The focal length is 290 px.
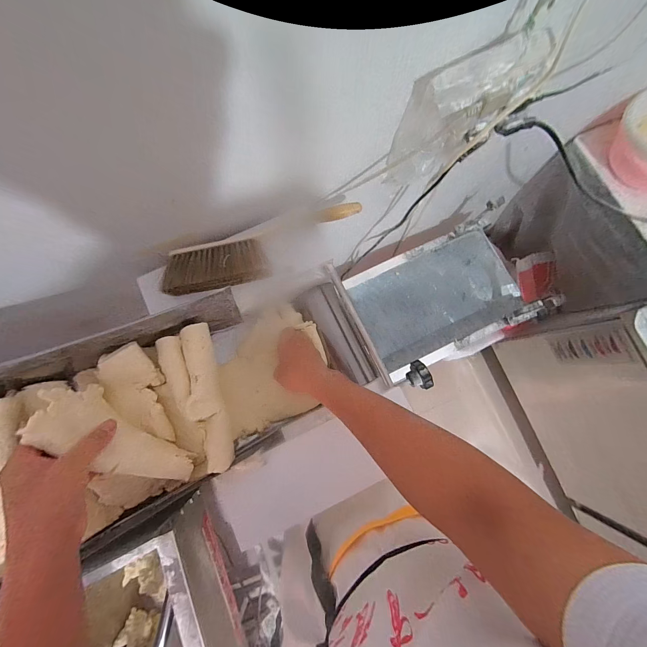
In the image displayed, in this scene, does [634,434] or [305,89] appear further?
[634,434]

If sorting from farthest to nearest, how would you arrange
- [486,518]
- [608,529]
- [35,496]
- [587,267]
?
[608,529]
[587,267]
[35,496]
[486,518]

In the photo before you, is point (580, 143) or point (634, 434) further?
point (634, 434)

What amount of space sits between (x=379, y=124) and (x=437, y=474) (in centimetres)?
53.8

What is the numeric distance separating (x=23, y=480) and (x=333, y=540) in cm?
43.5

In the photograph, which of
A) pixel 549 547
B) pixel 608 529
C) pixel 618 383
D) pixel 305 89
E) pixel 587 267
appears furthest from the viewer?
pixel 608 529

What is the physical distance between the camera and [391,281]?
3.270ft

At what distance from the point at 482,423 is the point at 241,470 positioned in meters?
1.459

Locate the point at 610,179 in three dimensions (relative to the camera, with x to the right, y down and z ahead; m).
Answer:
(0.757, -0.380, 0.755)

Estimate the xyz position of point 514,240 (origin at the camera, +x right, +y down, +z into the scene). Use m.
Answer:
(0.890, -0.386, 1.335)

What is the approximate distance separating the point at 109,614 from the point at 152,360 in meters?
0.928

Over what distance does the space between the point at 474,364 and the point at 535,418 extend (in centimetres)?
35.6

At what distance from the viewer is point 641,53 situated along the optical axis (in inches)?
29.09

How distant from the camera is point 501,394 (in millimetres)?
1559

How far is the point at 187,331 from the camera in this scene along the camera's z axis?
0.466m

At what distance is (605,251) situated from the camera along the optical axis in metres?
0.864

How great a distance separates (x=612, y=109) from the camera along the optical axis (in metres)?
0.729

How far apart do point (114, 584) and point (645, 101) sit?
1931 millimetres

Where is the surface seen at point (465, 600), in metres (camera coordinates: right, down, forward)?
(0.130, 0.254, 0.263)

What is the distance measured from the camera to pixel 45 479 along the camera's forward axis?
0.295 metres

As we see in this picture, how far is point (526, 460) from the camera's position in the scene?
1487mm

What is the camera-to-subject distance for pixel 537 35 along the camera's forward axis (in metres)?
0.352
